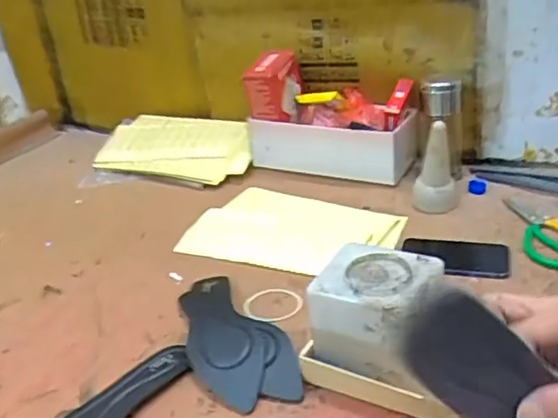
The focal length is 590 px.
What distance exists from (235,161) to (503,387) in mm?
832

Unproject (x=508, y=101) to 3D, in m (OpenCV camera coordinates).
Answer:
(0.395, -0.186, 0.989)

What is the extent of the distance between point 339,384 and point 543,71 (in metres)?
0.64

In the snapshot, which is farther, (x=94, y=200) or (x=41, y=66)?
(x=41, y=66)

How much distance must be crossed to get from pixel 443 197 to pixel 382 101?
0.839ft

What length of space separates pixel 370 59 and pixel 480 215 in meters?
0.36

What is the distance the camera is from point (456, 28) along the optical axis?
97.3 cm

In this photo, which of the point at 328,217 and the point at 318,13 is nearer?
the point at 328,217

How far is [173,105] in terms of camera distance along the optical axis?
4.560 ft

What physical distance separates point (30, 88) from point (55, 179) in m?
0.34

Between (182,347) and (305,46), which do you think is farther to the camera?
(305,46)

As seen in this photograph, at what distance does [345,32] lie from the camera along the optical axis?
1063 millimetres

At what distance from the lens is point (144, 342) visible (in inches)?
28.90

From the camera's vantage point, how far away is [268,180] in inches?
42.48

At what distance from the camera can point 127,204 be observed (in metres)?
1.08

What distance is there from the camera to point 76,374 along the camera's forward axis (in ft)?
2.31

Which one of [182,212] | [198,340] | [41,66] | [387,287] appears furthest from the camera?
[41,66]

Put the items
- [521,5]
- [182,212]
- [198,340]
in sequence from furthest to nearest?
[182,212] → [521,5] → [198,340]

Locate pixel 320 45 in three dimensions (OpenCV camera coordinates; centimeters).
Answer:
(7.7, -30.3, 108.6)

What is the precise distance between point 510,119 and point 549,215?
21.4cm

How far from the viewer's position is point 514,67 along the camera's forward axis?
964 millimetres

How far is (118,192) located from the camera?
1.12 meters

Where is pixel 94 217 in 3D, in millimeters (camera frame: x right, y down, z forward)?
(-325, 14, 1057)
